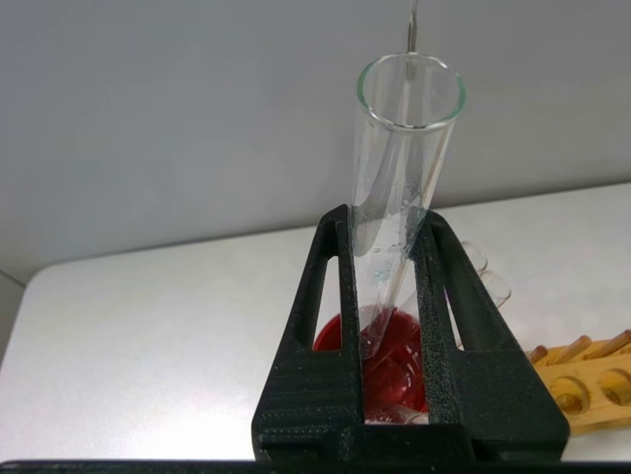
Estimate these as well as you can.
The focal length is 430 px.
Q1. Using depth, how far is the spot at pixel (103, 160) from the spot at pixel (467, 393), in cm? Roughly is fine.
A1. 35 cm

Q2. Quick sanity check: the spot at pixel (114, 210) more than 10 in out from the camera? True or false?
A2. true

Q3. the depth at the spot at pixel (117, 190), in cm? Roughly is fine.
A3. 37 cm

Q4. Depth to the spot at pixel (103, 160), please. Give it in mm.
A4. 345 mm

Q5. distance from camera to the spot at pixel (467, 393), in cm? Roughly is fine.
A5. 7 cm

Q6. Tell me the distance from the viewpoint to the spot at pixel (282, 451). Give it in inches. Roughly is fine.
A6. 3 in

